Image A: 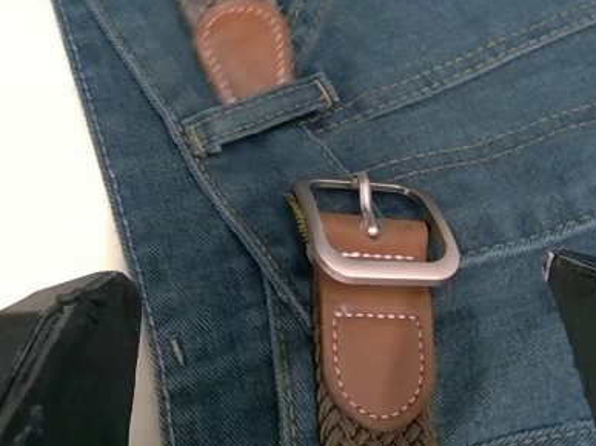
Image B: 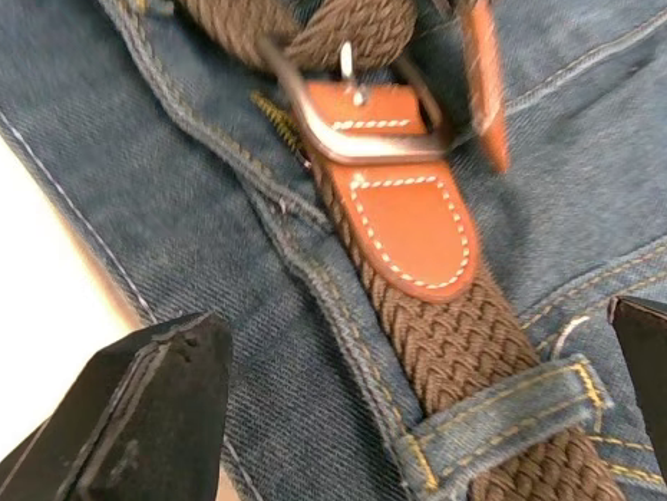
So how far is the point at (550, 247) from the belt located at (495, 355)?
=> 4 cm
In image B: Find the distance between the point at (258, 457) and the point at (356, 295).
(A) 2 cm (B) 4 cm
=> (B)
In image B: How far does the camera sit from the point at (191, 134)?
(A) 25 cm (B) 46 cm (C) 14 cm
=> (C)
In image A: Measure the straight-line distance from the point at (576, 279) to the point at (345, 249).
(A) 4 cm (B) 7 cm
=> (B)
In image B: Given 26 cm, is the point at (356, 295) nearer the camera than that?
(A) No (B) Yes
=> (B)
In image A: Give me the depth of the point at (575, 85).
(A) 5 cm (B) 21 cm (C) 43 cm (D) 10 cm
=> (B)
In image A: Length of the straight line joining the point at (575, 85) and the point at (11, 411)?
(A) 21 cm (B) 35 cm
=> (A)
